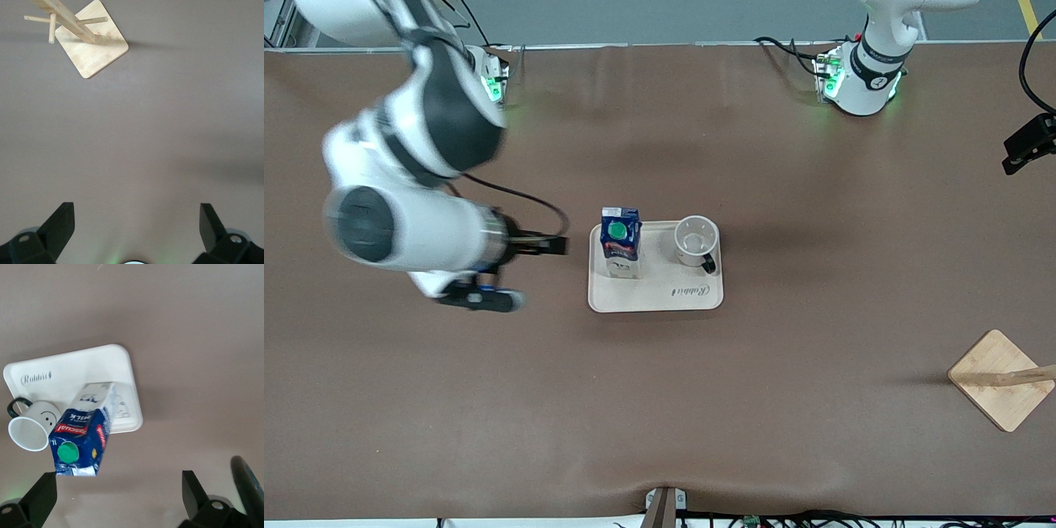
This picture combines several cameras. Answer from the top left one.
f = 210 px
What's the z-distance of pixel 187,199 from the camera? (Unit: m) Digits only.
0.649
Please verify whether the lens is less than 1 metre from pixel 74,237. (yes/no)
yes
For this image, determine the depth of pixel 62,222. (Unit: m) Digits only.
0.135
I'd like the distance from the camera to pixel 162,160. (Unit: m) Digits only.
0.642
